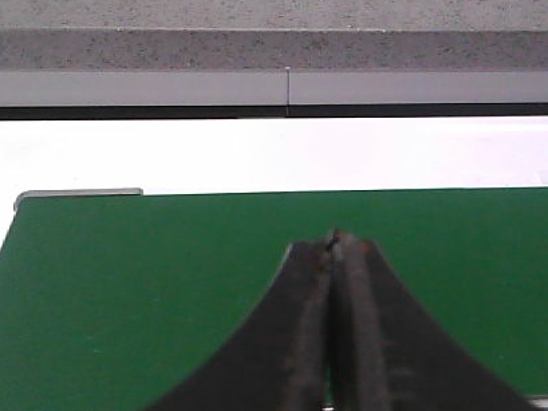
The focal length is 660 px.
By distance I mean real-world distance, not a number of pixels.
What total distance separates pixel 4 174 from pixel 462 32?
39.1 cm

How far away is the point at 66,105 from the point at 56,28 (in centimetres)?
8.7

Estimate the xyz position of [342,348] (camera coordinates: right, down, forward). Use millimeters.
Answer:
(10, 20, 94)

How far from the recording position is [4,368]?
35.3 cm

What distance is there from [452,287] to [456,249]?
2.8 centimetres

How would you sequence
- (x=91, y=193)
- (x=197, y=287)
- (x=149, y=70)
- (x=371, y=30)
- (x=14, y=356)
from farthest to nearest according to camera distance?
(x=149, y=70), (x=371, y=30), (x=91, y=193), (x=197, y=287), (x=14, y=356)

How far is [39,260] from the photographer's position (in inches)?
15.86

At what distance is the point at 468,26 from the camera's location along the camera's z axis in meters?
0.527

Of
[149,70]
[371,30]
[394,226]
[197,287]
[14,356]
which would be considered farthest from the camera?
[149,70]

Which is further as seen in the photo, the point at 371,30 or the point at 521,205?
the point at 371,30

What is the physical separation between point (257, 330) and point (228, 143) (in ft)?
1.628

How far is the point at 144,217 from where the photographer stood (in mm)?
423

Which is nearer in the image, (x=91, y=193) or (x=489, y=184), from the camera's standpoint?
(x=91, y=193)

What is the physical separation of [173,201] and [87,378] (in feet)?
0.410

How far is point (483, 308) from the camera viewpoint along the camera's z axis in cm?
36.6

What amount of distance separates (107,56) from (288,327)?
505 mm

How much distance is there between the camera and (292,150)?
566 millimetres

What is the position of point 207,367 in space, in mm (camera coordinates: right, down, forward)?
(-7, 18, 76)

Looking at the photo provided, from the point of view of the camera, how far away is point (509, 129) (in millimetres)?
578

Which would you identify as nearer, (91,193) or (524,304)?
(524,304)

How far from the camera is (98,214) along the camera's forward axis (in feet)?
1.397

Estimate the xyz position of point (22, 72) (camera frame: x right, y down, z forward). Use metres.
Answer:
(-0.213, -0.114, 0.574)

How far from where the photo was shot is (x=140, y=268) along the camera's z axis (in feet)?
1.298
